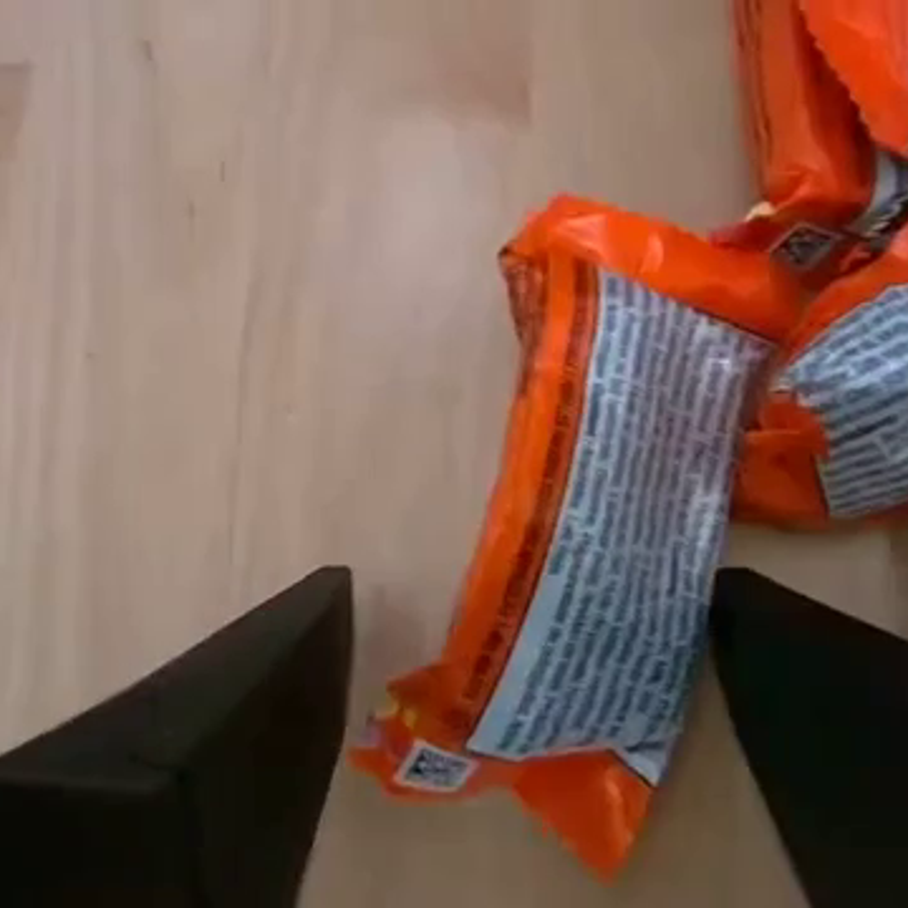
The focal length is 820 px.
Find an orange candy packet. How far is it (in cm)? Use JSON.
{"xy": [606, 515], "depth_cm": 9.4}
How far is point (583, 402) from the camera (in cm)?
9.5
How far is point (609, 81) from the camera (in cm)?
13.5
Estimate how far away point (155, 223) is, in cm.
14.0
